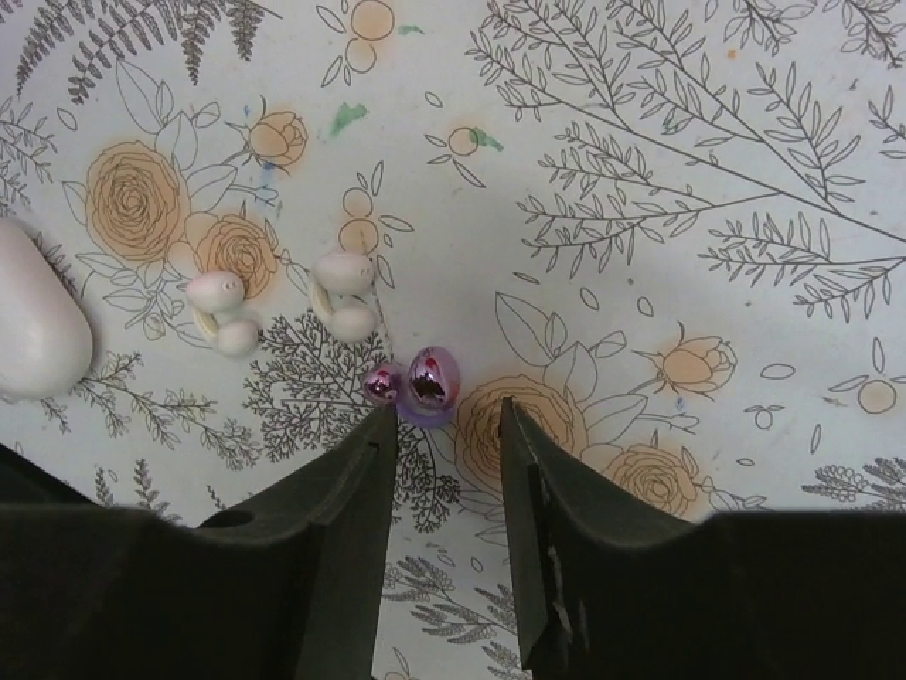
How far ahead of the fingertips is the earbud near (341, 272), measured along the gripper's pointing direction?
1. 56 millimeters 2. 38 millimeters

2

Right or left: which way to slide the gripper toward the earbud near (341, 272)?
1. right 2. left

2

